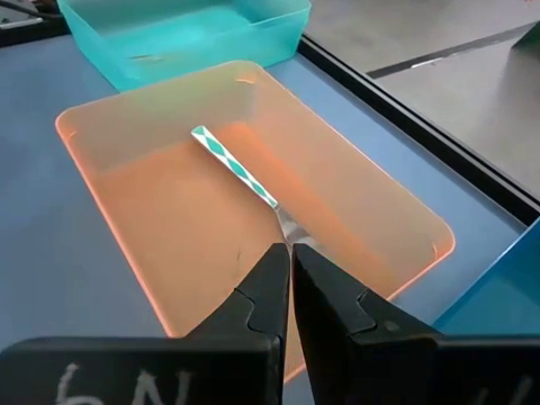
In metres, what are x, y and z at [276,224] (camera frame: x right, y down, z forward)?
(0.005, 0.018, 0.310)

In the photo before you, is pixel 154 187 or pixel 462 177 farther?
pixel 462 177

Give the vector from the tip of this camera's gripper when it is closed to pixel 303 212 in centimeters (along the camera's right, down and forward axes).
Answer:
(2.1, -1.0, 21.1)

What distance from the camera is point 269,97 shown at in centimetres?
34.2

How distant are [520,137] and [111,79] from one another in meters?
2.049

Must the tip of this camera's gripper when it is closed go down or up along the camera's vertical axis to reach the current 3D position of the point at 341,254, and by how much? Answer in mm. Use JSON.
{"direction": "down", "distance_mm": 24}

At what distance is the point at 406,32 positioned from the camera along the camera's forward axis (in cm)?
247.1

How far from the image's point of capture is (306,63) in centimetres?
48.6

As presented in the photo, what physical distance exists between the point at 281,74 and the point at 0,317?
38.2cm

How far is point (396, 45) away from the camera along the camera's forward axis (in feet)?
7.691

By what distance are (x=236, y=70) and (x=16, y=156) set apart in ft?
0.719

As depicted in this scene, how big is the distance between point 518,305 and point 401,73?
2102 mm

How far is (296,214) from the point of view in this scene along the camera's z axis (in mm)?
319

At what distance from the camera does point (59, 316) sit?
24.2cm

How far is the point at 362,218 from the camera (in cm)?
29.8

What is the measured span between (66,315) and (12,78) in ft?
1.024

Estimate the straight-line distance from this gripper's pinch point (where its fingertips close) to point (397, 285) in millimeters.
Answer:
197

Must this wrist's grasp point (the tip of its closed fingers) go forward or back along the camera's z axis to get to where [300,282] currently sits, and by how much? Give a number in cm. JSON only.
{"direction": "back", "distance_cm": 1.8}

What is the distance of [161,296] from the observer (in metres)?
0.259

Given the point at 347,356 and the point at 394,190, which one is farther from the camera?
the point at 394,190

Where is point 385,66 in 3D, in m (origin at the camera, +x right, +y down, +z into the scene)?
(0.677, -0.798, 2.160)

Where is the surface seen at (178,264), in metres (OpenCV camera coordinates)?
(-0.069, 0.047, 0.276)

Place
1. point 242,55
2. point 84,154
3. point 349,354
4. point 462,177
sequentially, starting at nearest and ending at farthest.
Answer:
point 349,354, point 84,154, point 462,177, point 242,55

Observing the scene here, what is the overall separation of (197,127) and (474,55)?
100.76 inches

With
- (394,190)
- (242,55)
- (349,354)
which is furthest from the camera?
(242,55)

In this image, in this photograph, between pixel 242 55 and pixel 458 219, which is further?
pixel 242 55

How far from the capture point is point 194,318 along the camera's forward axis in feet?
0.821
